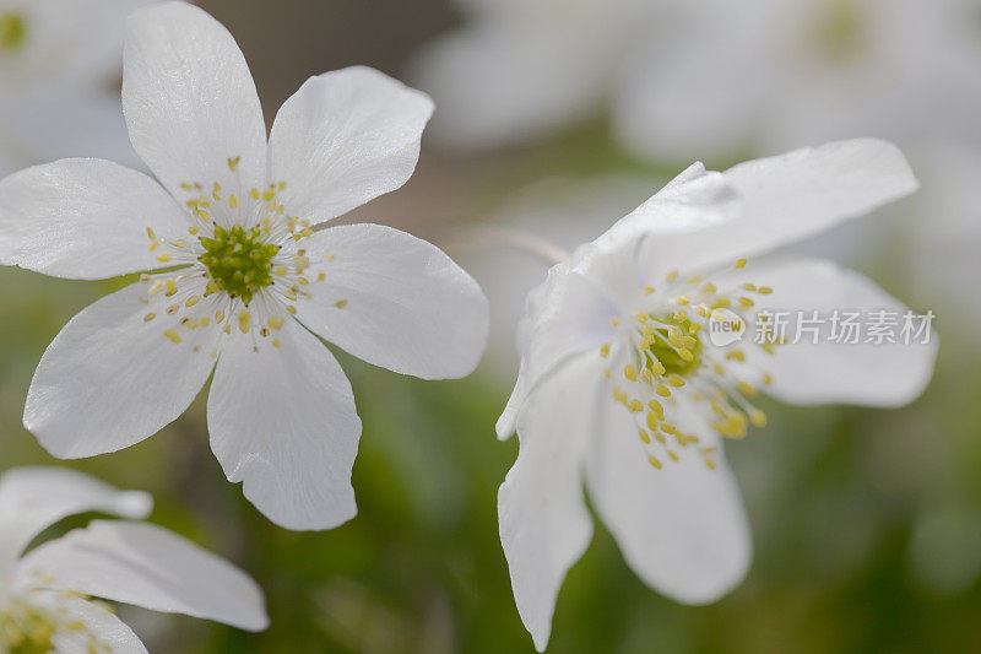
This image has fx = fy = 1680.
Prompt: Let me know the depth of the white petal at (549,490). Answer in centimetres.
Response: 11.7

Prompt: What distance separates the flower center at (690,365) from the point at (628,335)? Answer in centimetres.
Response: 0.7

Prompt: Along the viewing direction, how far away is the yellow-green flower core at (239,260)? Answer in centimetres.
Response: 11.3

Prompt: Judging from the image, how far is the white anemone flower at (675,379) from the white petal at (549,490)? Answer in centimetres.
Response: 1.2

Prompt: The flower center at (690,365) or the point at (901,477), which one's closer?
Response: flower center at (690,365)

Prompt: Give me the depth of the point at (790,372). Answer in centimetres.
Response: 13.0

